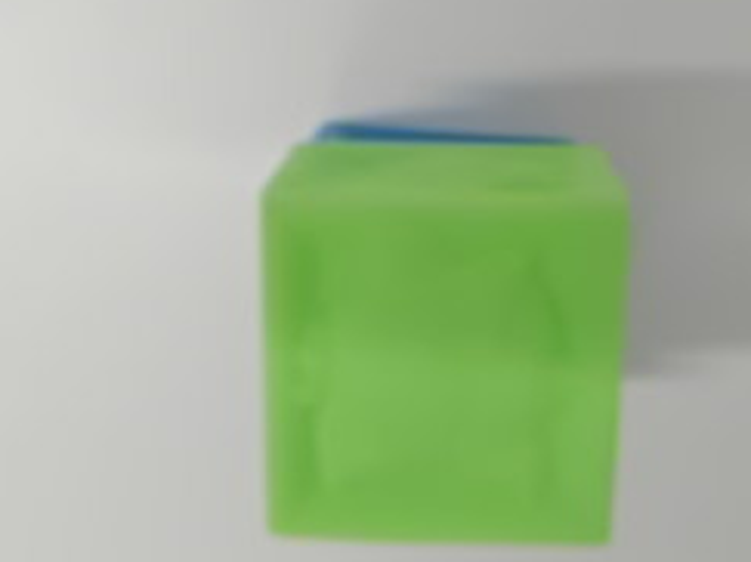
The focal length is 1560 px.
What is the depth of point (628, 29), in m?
0.32
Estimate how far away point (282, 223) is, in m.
0.23
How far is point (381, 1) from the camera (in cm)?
31.7
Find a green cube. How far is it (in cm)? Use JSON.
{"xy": [446, 276], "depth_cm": 22.9}
